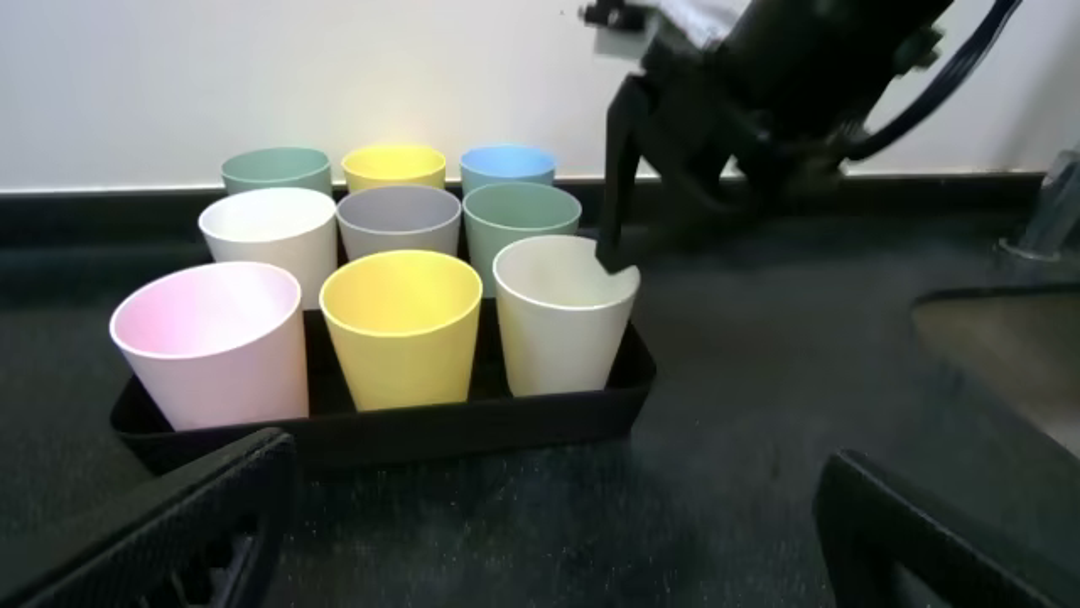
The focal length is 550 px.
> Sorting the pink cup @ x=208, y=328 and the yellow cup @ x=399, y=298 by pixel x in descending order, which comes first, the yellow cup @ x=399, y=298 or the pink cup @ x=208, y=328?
The yellow cup
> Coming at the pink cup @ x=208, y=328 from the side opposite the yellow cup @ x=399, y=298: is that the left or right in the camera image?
Left
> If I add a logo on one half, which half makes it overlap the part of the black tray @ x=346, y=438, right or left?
Left
